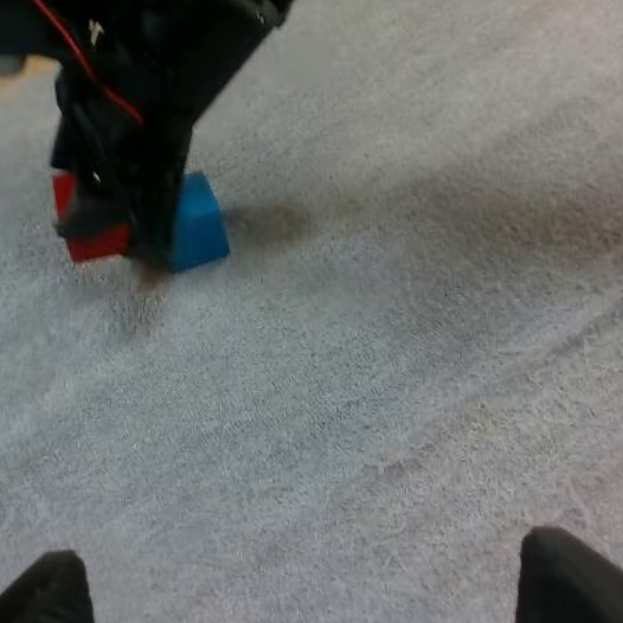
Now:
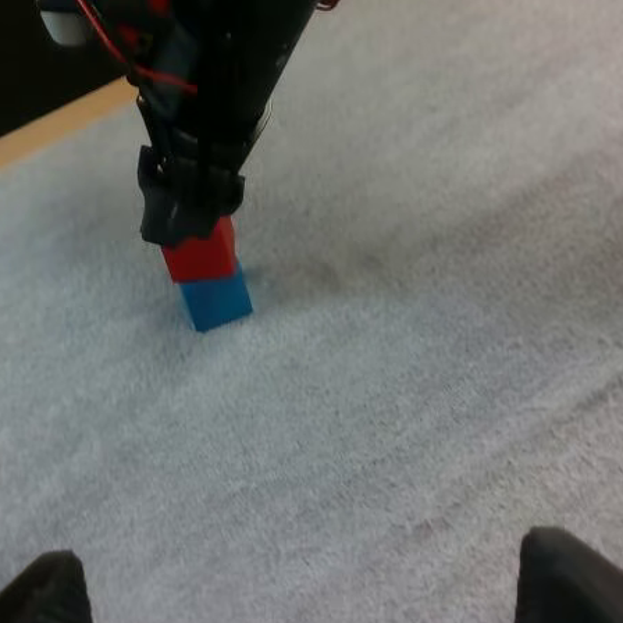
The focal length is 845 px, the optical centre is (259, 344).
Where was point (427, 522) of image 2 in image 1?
[399, 462]
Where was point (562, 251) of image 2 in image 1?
[543, 196]
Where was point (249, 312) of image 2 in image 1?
[226, 253]
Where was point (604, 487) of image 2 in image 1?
[576, 430]
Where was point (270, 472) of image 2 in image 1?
[244, 412]
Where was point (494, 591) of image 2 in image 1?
[463, 530]
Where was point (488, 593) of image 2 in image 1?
[458, 531]
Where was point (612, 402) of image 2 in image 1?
[587, 347]
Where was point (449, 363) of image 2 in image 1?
[427, 307]
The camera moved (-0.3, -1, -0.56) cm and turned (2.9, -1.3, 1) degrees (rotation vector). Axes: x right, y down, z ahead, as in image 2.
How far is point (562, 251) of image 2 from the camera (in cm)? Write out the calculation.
Match in image 1: (543, 196)
Lens distortion: small
Without the rotation = (543, 196) rotated by (-2.9, 1.3, -1) degrees = (560, 234)
Parallax in y = 234 - 251 = -17 px
Pixels from centre = 234 - 344 = -110 px
Depth = (focal length * move down - pixels from centre * move ahead) / parallax = (845 * (-1) - (-110) * (-0.56)) / (-17) = (-845 - 61.6) / (-17) = -906.6 / (-17) = 53.3 cm
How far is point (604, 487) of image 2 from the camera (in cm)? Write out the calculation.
Match in image 1: (576, 430)
Lens distortion: small
Without the rotation = (576, 430) rotated by (-2.9, 1.3, -1) degrees = (602, 469)
Parallax in y = 469 - 487 = -18 px
Pixels from centre = 469 - 344 = 125 px
Depth = (focal length * move down - pixels from centre * move ahead) / parallax = (845 * (-1) - 125 * (-0.56)) / (-18) = (-845 - (-70)) / (-18) = -775 / (-18) = 43.1 cm
